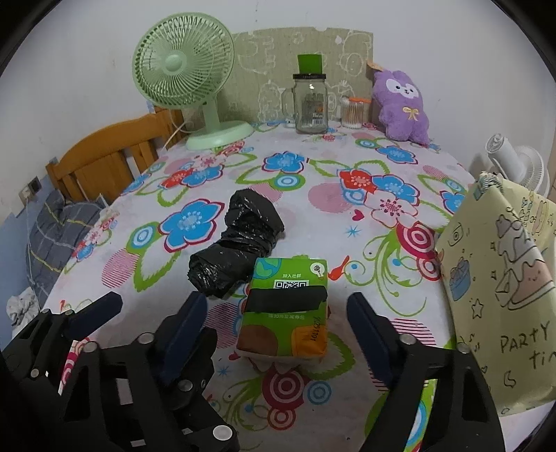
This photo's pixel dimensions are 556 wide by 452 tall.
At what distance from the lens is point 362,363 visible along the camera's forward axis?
0.383ft

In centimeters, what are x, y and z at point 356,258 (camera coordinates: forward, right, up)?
(18.0, 7.1, -1.8)

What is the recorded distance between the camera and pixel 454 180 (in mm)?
267

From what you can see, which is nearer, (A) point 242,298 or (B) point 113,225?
(A) point 242,298

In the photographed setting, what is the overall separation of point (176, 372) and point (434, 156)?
1.687 ft

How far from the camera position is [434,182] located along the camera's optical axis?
0.26m

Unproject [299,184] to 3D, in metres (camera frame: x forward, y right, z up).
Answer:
(0.276, 0.030, 0.071)

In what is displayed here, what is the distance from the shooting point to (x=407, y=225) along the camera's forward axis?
203mm

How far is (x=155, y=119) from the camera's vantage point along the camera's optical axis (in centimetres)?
49.9

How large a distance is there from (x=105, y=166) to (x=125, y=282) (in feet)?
2.50

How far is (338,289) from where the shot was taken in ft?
0.53

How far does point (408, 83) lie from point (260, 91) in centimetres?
40.0

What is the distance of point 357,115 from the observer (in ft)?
1.43

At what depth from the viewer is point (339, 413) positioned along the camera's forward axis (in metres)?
0.10

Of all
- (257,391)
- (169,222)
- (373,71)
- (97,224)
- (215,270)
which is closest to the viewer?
(257,391)

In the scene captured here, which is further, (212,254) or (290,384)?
(212,254)
